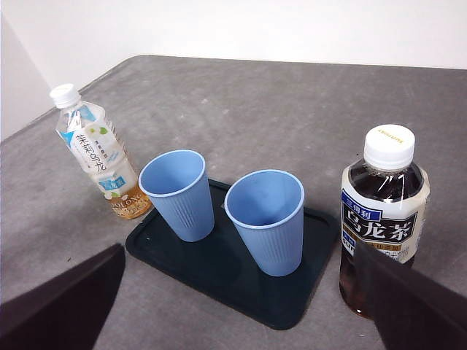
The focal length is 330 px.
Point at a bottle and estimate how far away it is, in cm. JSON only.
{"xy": [85, 129], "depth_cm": 40.1}
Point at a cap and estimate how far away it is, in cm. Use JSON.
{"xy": [390, 142], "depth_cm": 21.9}
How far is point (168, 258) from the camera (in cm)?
43.7
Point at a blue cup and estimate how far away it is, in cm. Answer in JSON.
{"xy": [174, 178], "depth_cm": 44.0}
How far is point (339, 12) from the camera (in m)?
0.668
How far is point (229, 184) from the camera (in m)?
0.523
